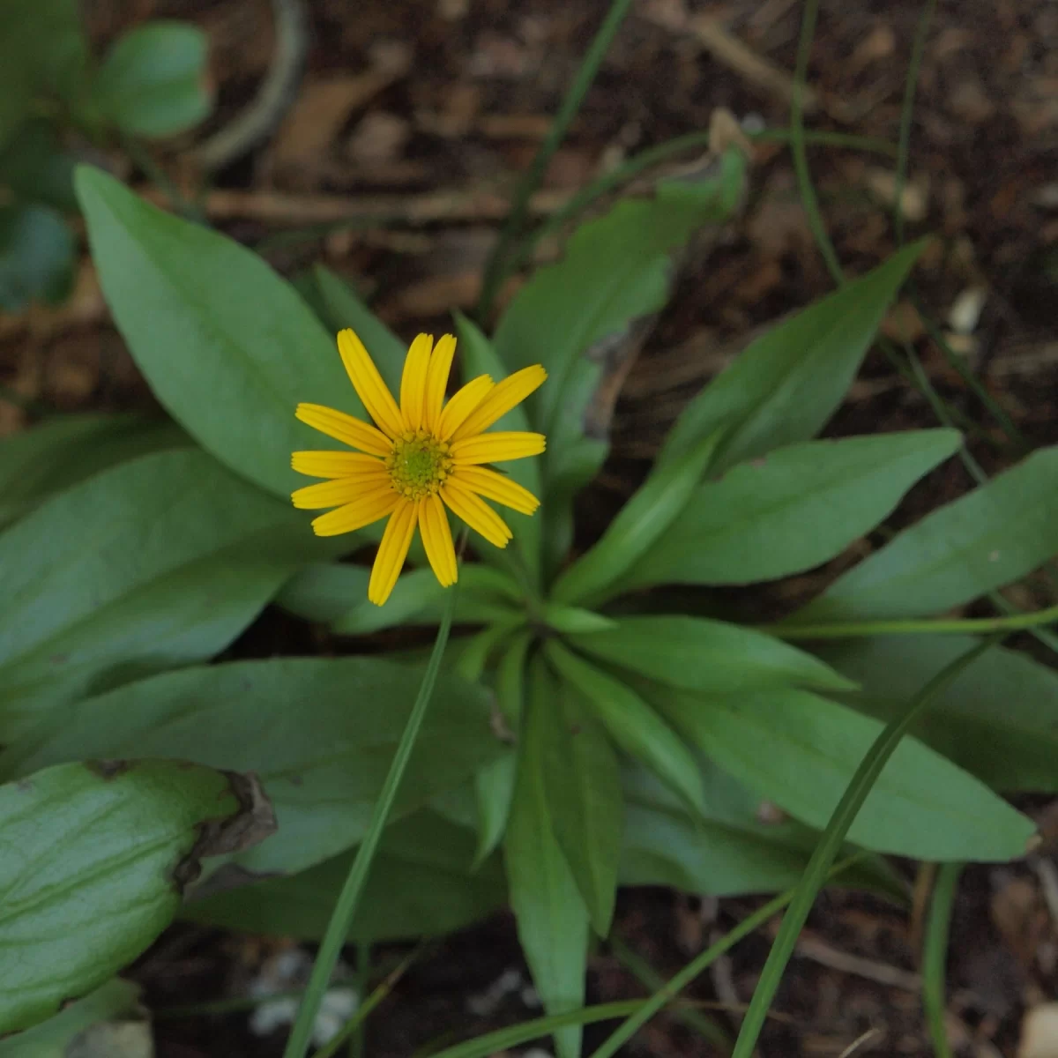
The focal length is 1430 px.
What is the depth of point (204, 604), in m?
0.235
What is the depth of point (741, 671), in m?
0.224
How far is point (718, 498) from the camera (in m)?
0.235
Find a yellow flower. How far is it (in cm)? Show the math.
Location: (418, 457)
Endpoints: (318, 535), (539, 366)
Span in the image = sqrt((539 - 318)**2 + (535 - 366)**2) = 278 px
Physical span ~ 3.8 cm
Depth = focal length * physical span / span in the image = 1430 * 3.8 / 278 = 19.5 cm
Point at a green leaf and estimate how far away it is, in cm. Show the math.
Location: (287, 741)
Endpoints: (0, 758), (499, 750)
Span in the image = sqrt((499 - 0)**2 + (758 - 750)**2) = 499 px
Physical span ~ 7.8 cm
Depth = focal length * physical span / span in the image = 1430 * 7.8 / 499 = 22.4 cm
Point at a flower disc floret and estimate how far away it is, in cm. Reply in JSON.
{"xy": [418, 465], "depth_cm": 19.5}
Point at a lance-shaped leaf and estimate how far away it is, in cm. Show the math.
Location: (826, 763)
Endpoints: (649, 691), (1023, 846)
Span in the image = sqrt((1023 - 649)**2 + (846 - 691)**2) = 405 px
Physical span ~ 6.4 cm
Depth = focal length * physical span / span in the image = 1430 * 6.4 / 405 = 22.6 cm
